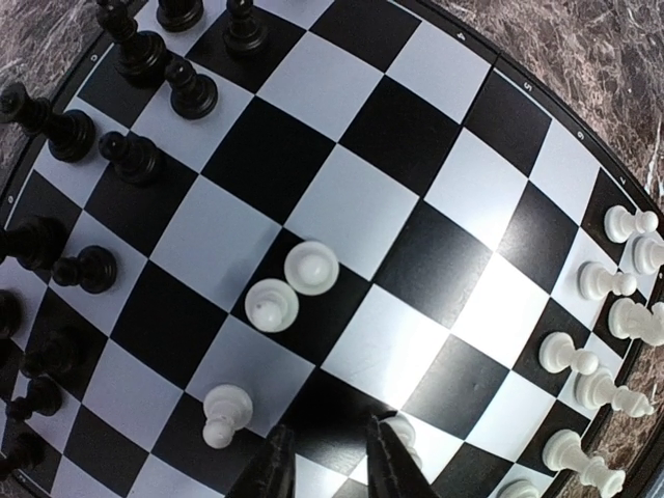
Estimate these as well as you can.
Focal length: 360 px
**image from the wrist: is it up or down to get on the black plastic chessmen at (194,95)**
up

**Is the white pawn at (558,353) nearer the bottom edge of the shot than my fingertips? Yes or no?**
no

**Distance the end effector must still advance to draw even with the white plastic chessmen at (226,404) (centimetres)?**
roughly 0.9 cm

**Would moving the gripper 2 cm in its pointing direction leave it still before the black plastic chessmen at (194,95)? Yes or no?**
yes

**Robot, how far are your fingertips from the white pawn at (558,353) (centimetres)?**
roughly 8.7 cm

